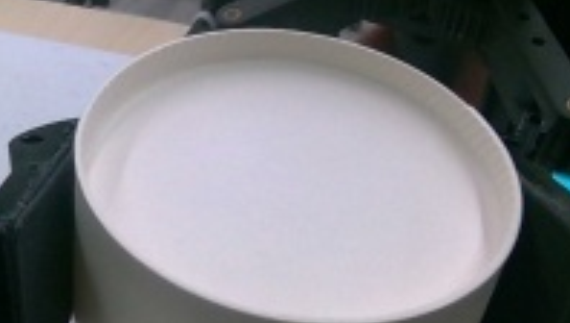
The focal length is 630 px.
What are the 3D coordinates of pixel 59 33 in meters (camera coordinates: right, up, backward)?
(-0.183, 0.104, -0.488)

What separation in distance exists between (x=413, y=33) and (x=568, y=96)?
0.182 ft

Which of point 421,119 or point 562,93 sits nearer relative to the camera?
point 421,119

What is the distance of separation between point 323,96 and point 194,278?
0.102ft

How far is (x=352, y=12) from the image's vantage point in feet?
0.623

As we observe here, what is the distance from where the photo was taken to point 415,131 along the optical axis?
0.254 ft

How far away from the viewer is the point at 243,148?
7.1cm

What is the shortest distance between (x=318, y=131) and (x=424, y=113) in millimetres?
14

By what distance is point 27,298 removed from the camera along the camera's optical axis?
0.067 meters

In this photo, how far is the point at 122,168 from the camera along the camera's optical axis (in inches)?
2.60

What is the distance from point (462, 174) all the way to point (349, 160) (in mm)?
13

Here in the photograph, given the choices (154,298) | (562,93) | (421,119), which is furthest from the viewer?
(562,93)

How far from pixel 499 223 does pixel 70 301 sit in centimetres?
5.3

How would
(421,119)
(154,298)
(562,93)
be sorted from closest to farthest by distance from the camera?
(154,298), (421,119), (562,93)

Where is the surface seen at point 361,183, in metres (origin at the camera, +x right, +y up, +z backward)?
(0.008, -0.002, -0.070)

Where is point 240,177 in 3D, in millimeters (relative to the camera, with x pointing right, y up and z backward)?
(-5, -2, -68)

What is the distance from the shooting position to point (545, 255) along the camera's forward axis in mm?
79

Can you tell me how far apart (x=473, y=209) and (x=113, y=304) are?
3.9cm

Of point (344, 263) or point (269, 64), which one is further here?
point (269, 64)

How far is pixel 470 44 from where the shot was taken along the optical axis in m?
0.186

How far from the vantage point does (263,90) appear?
79 mm

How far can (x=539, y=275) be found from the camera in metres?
0.080

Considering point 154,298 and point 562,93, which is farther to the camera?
point 562,93
